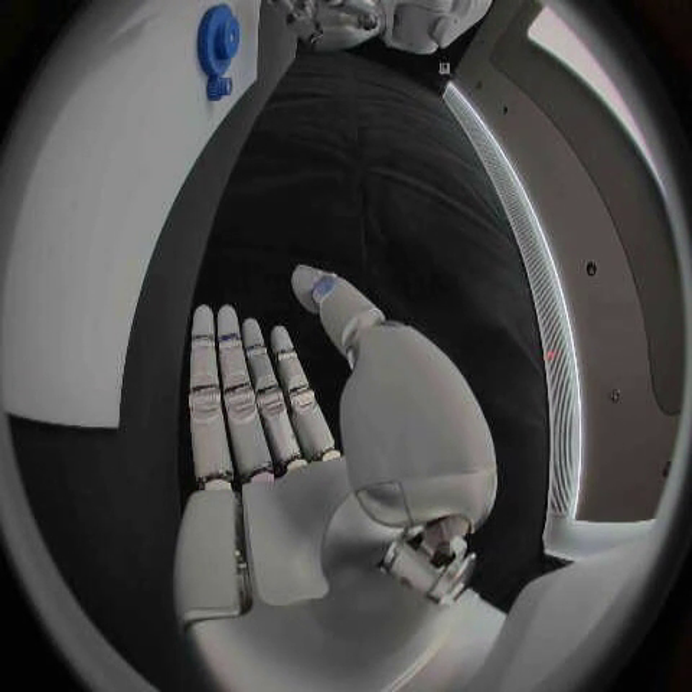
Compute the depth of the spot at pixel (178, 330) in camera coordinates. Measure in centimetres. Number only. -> 15.9
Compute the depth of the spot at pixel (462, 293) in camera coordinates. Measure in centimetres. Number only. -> 79.3
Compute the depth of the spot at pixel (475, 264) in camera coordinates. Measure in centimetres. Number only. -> 85.9
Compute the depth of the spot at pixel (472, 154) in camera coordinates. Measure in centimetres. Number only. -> 117.0
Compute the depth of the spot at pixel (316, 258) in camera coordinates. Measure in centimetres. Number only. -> 64.0
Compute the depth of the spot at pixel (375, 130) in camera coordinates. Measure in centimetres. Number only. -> 87.4
